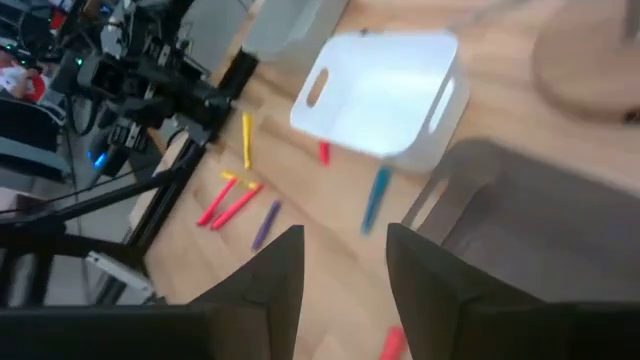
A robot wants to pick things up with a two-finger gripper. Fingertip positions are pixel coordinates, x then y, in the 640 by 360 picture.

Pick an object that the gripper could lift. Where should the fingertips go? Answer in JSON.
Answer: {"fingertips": [[435, 153], [475, 197]]}

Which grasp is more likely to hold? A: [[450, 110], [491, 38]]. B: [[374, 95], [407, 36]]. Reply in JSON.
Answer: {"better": "B", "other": "finger_hits_object"}

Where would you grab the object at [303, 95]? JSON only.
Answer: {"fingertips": [[357, 162], [365, 143]]}

